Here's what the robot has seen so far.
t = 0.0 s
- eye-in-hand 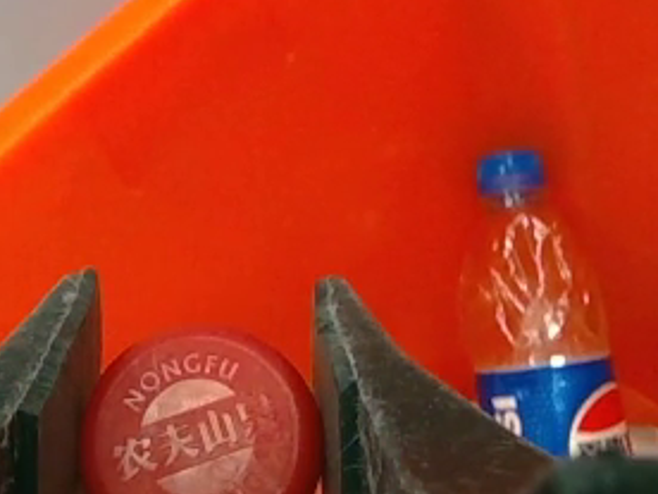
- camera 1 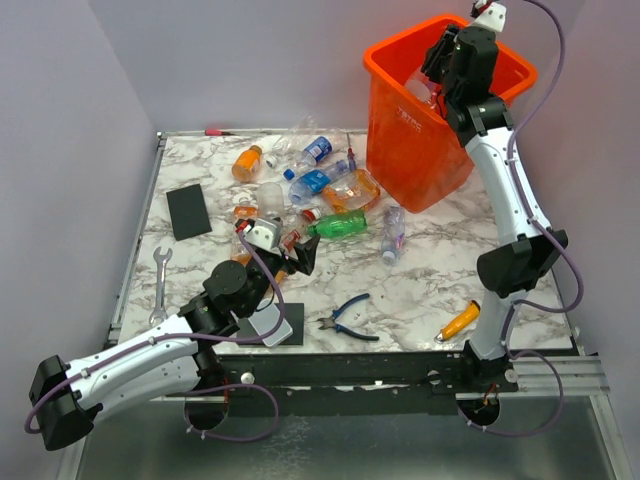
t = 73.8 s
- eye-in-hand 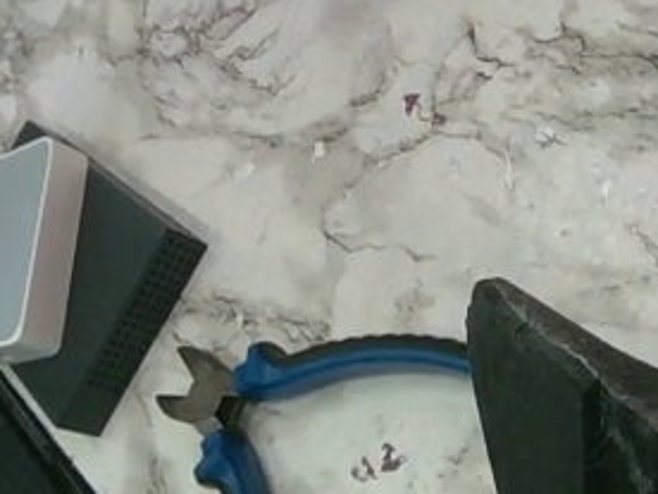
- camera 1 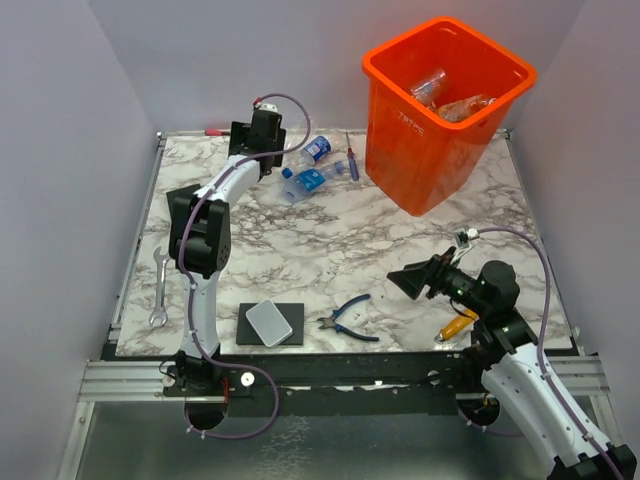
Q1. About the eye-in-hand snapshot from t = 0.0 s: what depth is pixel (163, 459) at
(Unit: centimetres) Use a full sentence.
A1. Pixel (163, 459) has a depth from the camera of 10.6 centimetres.

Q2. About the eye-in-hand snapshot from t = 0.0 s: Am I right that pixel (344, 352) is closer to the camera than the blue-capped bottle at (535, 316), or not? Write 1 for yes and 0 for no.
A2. 1

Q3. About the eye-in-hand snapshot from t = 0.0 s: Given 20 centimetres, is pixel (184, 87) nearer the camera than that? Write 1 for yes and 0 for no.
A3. 0

